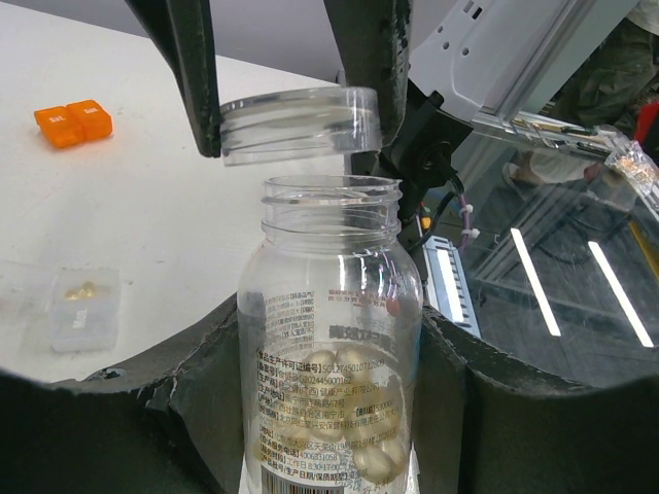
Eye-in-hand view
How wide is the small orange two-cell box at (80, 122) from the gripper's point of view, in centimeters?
Probably around 3.8 cm.

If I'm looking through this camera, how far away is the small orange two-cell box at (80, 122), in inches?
The camera is 15.3 in from the small orange two-cell box at (80, 122).

